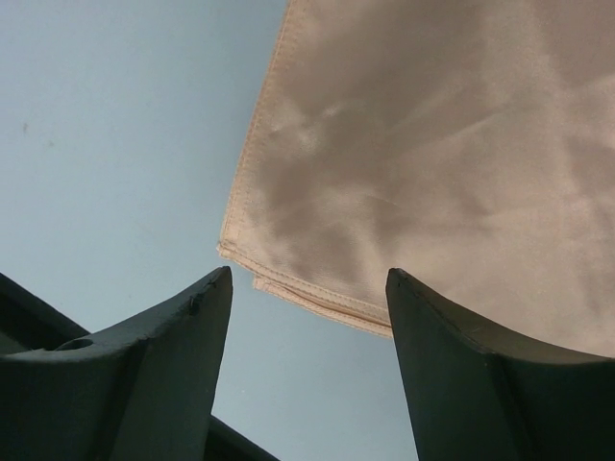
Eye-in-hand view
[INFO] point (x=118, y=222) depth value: 0.210 metres
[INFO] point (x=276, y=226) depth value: 0.201 metres
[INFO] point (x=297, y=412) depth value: 0.251 metres
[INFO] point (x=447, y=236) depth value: 0.191 metres
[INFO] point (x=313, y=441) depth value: 0.258 metres
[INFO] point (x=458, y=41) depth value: 0.161 metres
